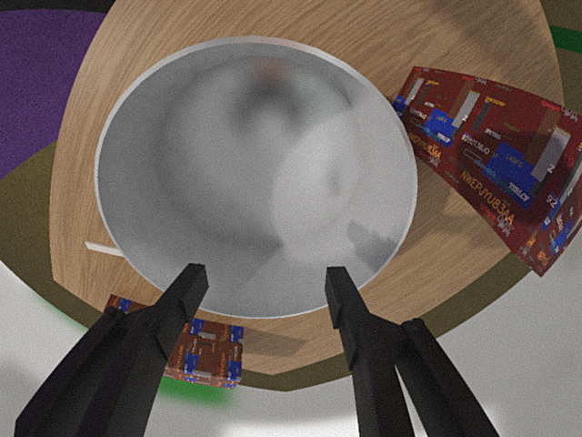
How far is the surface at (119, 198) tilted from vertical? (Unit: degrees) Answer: 0°
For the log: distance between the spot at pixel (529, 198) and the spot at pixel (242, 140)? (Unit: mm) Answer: 176mm
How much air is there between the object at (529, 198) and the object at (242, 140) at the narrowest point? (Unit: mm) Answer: 15mm
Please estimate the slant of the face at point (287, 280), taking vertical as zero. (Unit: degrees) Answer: 0°
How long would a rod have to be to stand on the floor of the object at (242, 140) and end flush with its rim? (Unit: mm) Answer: 81mm
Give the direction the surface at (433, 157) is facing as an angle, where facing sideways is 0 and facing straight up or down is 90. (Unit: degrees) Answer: 0°
